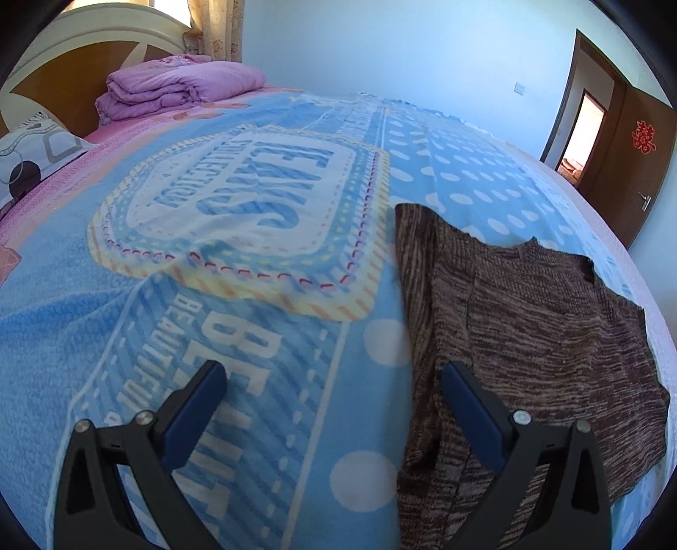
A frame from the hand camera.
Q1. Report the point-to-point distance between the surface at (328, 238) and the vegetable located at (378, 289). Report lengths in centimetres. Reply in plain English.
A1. This photo doesn't show any vegetable.

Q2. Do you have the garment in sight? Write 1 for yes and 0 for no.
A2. 1

